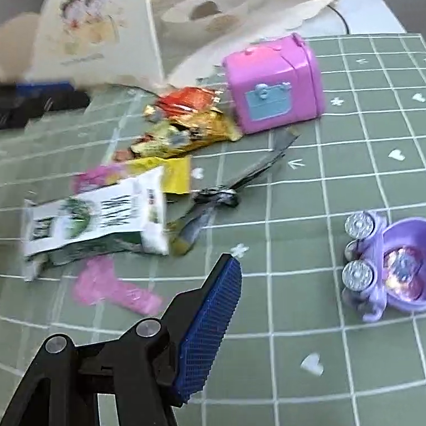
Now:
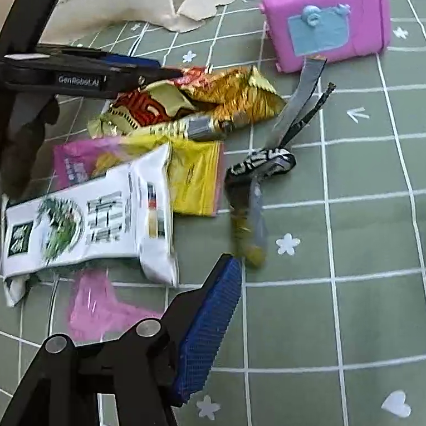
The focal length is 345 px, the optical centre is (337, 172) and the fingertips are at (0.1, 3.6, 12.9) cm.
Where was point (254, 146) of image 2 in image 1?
[219, 182]
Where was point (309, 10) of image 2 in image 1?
[260, 87]
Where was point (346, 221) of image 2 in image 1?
[281, 235]
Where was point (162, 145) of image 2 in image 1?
[157, 166]
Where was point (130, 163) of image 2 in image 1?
[135, 176]
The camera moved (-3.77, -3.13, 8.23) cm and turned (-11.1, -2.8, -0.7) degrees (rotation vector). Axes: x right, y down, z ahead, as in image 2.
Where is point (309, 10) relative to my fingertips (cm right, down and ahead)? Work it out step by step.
Same point in image 1: (260, 87)
Lens distortion: large, but it has little effect on this depth
Corrected for the turn = (260, 87) rotated by (11.1, 2.8, 0.7) degrees = (274, 12)
Disparity in x = 274 - 309 = -35 px
Pixels from centre = 274 - 337 = -63 px
Depth = (focal length · move right - pixels from centre · move ahead) / disparity = (345 · (-3.77) - (-63) · 8.23) / (-35) = (-1300.65 - (-518.49)) / (-35) = -782.16 / (-35) = 22.3 cm
Right of the camera ≈ -2.0 cm
Down from the camera ≈ -11.4 cm
Offset = (right, down, depth) - fingertips = (-2.0, -11.4, 22.3) - (0.1, 3.6, 12.9) = (-2.1, -15.0, 9.4) cm
If I closed now, would that point be between the fingertips? no
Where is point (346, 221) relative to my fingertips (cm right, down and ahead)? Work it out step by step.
Same point in image 1: (281, 235)
Lens distortion: small
Corrected for the turn = (281, 235) rotated by (11.1, 2.8, 0.7) degrees = (299, 167)
Disparity in y = 167 - 221 = -54 px
Pixels from centre = 167 - 172 = -5 px
Depth = (focal length · move down - pixels from centre · move ahead) / disparity = (345 · (-3.13) - (-5) · 8.23) / (-54) = (-1079.85 - (-41.15)) / (-54) = -1038.7 / (-54) = 19.2 cm
Right of the camera = (x - centre x) · depth / focal length = (346 - 337) · 19.2 / 345 = 0.5 cm
Down from the camera = (y - centre y) · depth / focal length = (221 - 172) · 19.2 / 345 = 2.7 cm
Offset = (right, down, depth) - fingertips = (0.5, 2.7, 19.2) - (0.1, 3.6, 12.9) = (0.4, -0.9, 6.3) cm
If I closed now, would that point be between the fingertips? no
